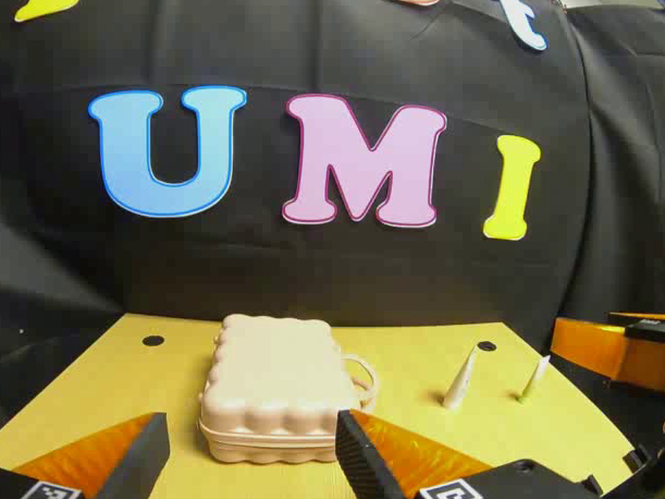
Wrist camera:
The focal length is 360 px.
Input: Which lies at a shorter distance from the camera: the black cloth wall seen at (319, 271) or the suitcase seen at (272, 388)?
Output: the suitcase
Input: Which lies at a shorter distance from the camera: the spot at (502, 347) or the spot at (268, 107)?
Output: the spot at (268, 107)
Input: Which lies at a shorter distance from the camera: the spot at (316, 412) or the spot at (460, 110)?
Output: the spot at (316, 412)
